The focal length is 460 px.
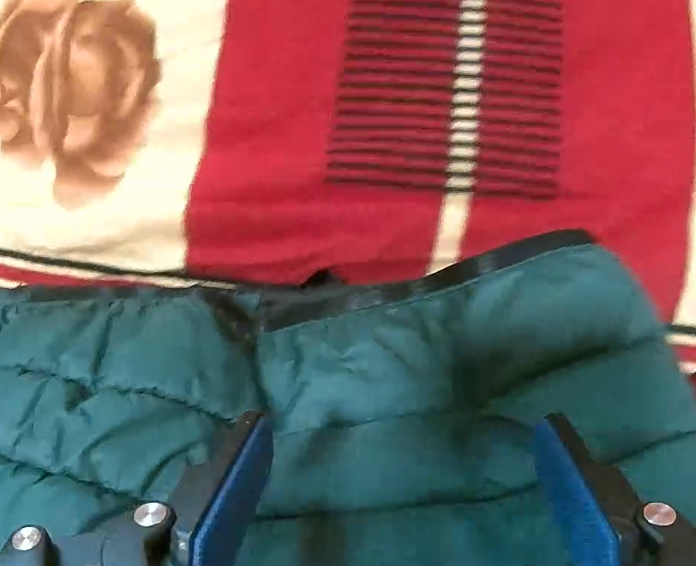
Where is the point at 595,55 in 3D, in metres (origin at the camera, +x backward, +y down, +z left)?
(-0.201, -0.125, -0.129)

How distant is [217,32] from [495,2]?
15.6 cm

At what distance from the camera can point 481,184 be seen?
0.733 ft

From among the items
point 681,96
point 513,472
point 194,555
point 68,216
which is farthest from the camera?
point 68,216

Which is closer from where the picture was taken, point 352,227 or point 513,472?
point 513,472

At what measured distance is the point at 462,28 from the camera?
214 millimetres

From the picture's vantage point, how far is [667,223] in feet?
0.673

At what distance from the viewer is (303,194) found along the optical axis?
0.237 metres

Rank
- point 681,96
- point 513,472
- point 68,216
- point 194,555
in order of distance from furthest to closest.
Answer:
point 68,216, point 681,96, point 513,472, point 194,555

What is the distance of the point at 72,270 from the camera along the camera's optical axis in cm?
27.7

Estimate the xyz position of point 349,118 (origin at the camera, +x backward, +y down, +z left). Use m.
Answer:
(-0.230, -0.085, 0.001)

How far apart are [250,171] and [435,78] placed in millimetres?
108

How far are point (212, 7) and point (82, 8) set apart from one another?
0.356 feet

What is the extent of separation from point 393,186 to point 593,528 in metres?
0.188

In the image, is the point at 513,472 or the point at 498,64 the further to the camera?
the point at 498,64

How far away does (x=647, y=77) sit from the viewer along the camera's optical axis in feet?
0.643

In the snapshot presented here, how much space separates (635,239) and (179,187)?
25.3 centimetres

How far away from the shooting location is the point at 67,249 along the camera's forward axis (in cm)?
27.1

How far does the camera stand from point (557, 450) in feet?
0.311

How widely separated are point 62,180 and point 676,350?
39.9cm

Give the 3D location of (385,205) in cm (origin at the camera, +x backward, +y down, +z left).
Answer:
(-23.3, -3.9, -1.8)

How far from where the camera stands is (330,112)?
231 mm
